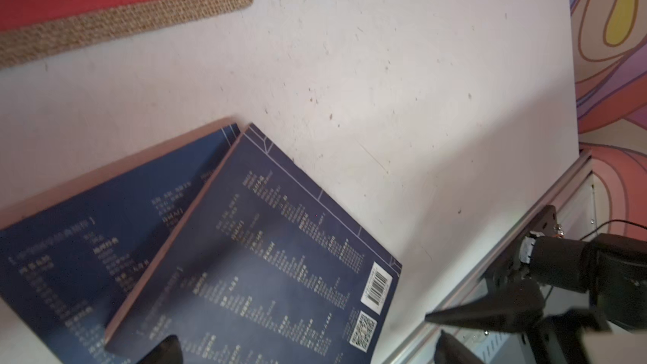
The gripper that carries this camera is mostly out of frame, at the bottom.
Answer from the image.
**Question:** gripper has to go right for the navy book at x=267, y=281? Answer yes or no.
**Answer:** no

**Question:** How far do I shift left or right to line up with the barcode at x=379, y=278? Answer in a sentence.
**Answer:** The TCP must translate sideways to align with the barcode at x=379, y=278, by 6.5 centimeters to the right.

**Question:** The navy book at x=267, y=281 — how far ahead of the fingertips along the approach axis? Answer in a sentence.
**Answer:** Measured along the approach axis, the fingertips are short of the navy book at x=267, y=281 by 6.7 centimeters.

